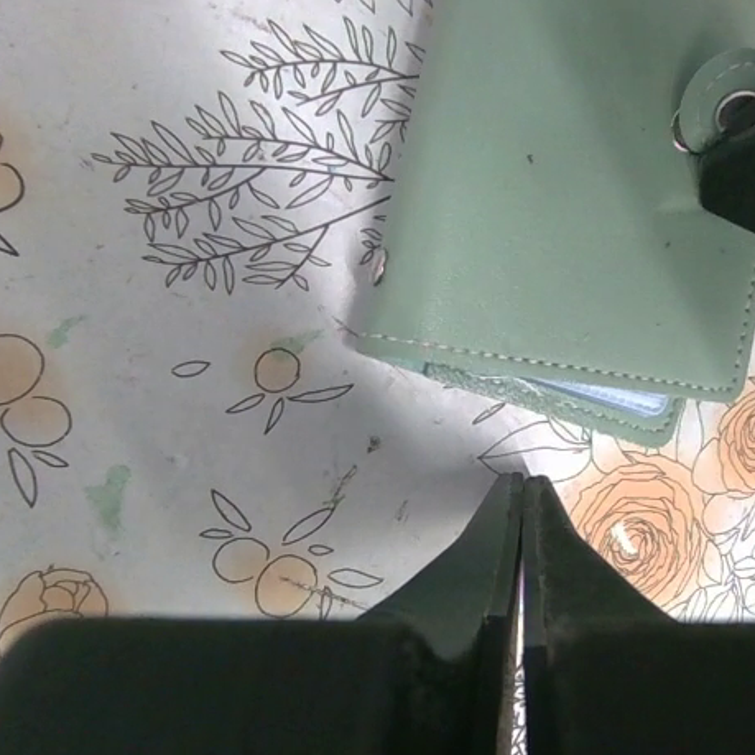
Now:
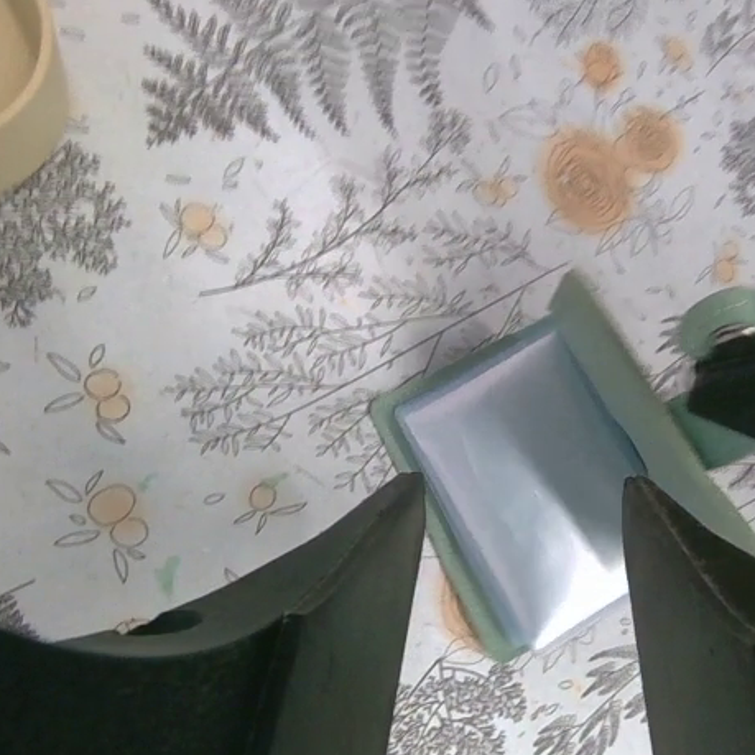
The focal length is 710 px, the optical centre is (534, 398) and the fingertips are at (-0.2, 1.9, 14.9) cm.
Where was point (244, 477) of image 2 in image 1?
[245, 334]
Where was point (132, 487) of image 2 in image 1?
[36, 340]
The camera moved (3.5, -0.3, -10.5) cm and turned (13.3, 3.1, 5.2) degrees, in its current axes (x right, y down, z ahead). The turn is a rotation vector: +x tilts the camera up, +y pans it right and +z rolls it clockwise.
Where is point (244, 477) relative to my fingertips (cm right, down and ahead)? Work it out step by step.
Match in image 1: (245, 334)
Lens distortion: small
With the camera's turn undone = (245, 334) rotated by (-13.3, -3.1, -5.2) degrees = (199, 529)
Parallax in y = 529 - 477 = 52 px
Pixels from centre = 529 - 398 = 131 px
Depth = (focal length * move down - pixels from centre * move ahead) / parallax = (710 * (-0.3) - 131 * (-10.5)) / 52 = (-213 - (-1375.5)) / 52 = 1162.5 / 52 = 22.4 cm
Right of the camera = (x - centre x) * depth / focal length = (244 - 534) * 22.4 / 710 = -9.1 cm
Down from the camera = (y - centre y) * depth / focal length = (477 - 398) * 22.4 / 710 = 2.5 cm
From the fingertips = (right, down, depth) - fingertips = (-9.1, 2.5, 22.4) - (-0.2, 1.9, 14.9) = (-8.9, 0.6, 7.5) cm
Between the fingers? no
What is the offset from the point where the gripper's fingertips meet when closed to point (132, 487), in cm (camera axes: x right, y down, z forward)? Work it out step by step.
Match in image 1: (36, 340)
Lens distortion: small
With the camera's turn undone = (36, 340) rotated by (-13.3, -3.1, -5.2) degrees = (-28, 557)
Parallax in x = -28 - 132 = -160 px
Pixels from centre = -28 - 534 = -562 px
Depth = (focal length * move right - pixels from centre * move ahead) / parallax = (710 * 3.5 - (-562) * (-10.5)) / (-160) = (2485 - 5901) / (-160) = -3416 / (-160) = 21.4 cm
Right of the camera ≈ -12.3 cm
Down from the camera ≈ 2.7 cm
From the fingertips = (right, down, depth) - fingertips = (-12.3, 2.7, 21.4) - (-0.2, 1.9, 14.9) = (-12.1, 0.8, 6.5) cm
Between the fingers? no
